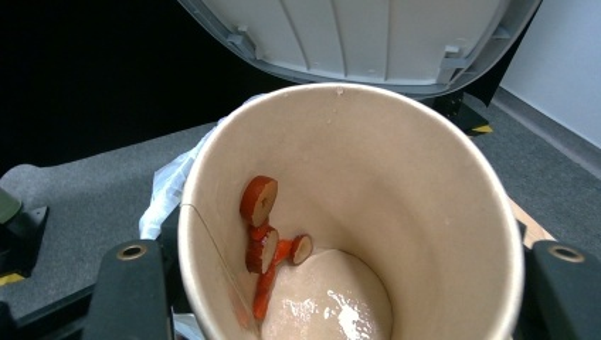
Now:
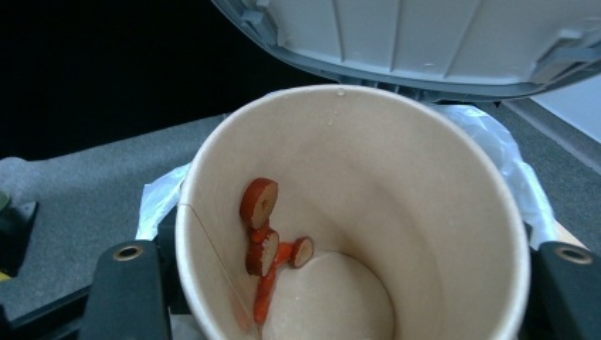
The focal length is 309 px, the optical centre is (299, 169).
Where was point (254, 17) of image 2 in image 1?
[236, 39]
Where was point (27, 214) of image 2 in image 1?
[38, 218]
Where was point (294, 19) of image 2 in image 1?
[266, 38]
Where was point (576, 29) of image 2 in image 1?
[454, 45]
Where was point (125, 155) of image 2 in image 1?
[130, 160]
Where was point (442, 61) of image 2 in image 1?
[380, 67]
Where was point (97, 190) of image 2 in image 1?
[104, 194]
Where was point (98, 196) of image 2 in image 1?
[105, 200]
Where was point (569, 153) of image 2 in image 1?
[557, 150]
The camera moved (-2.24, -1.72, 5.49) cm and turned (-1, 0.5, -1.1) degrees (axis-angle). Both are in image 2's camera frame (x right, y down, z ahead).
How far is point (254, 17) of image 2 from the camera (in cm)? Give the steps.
Match in image 1: (236, 39)
Lens distortion: small
Without the rotation = (236, 39) rotated by (1, -0.5, 1.1) degrees = (235, 31)
Parallax in x = 235 − 254 = -19 px
Pixels from centre = 235 − 299 = -64 px
Depth = (focal length × move right − pixels from centre × move ahead) ÷ parallax = (309 × (-2.24) − (-64) × 5.49) ÷ (-19) = (-692.16 − (-351.36)) ÷ (-19) = -340.8 ÷ (-19) = 17.9 cm
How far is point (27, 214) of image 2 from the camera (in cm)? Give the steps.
Match in image 1: (38, 218)
Lens distortion: small
Without the rotation = (38, 218) rotated by (1, -0.5, 1.1) degrees = (33, 208)
Parallax in x = 33 − 27 = 6 px, too small to triangulate
Depth ≈ 123.2 cm
